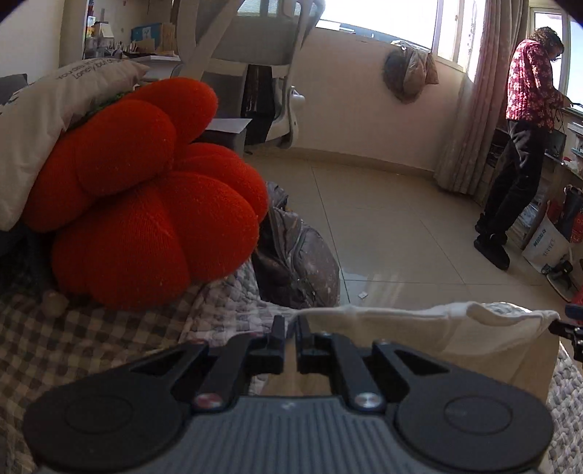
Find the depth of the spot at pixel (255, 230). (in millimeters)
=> 341 mm.
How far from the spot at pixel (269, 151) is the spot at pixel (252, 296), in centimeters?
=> 174.9 cm.
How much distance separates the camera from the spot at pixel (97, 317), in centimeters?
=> 26.9 cm.
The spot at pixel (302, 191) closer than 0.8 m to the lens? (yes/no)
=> No.
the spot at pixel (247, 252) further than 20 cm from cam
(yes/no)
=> Yes.
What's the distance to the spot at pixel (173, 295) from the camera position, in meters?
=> 0.280 m.
